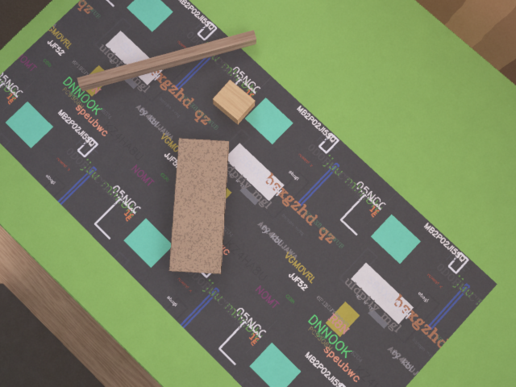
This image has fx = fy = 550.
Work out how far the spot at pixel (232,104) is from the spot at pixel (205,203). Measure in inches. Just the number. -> 5.5
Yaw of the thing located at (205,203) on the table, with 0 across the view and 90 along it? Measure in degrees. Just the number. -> 87
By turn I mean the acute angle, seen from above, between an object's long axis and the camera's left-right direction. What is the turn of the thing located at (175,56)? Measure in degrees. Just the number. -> 16
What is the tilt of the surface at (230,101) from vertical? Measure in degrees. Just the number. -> 90
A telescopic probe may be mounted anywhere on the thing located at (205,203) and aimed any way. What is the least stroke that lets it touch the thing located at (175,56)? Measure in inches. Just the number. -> 4.3
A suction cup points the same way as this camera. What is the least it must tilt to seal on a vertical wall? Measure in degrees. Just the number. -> 82
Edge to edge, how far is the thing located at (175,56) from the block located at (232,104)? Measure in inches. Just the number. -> 1.9
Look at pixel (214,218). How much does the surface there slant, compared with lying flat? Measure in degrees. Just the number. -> 0
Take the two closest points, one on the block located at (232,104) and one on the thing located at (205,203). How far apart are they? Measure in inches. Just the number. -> 1.3
